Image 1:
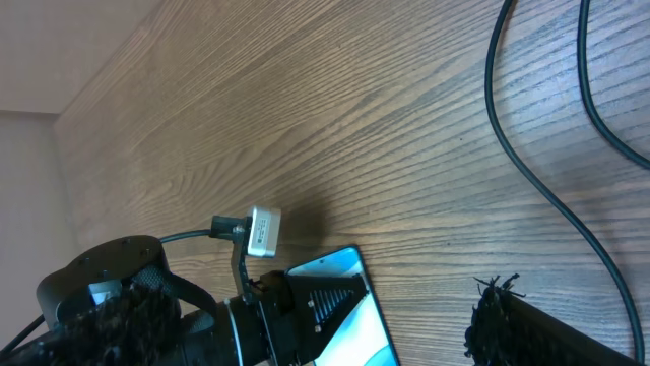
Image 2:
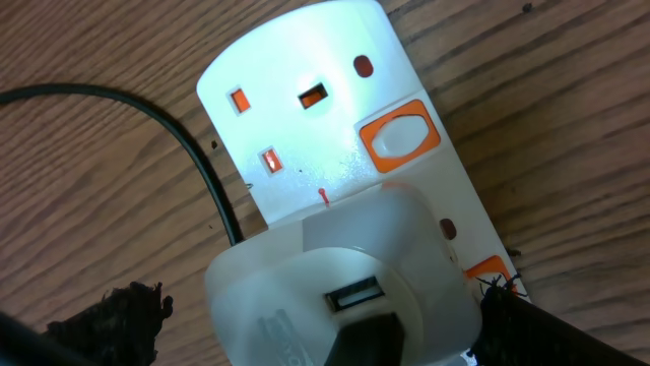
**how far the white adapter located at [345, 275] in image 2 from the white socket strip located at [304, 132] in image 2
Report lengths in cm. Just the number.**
4.8

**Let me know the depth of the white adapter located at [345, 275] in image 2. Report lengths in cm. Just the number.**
7.2

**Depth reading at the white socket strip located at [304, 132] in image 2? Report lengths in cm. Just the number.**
10.3

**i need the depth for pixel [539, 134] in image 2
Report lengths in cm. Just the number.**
11.0

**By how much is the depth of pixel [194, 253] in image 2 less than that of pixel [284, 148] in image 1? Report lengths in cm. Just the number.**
21.9

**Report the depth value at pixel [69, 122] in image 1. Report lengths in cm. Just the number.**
75.1

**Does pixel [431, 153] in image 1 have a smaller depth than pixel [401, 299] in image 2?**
Nope

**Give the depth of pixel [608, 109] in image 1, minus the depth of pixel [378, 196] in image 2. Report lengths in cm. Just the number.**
13.1

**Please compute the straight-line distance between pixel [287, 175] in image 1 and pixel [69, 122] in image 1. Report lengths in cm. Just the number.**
67.3

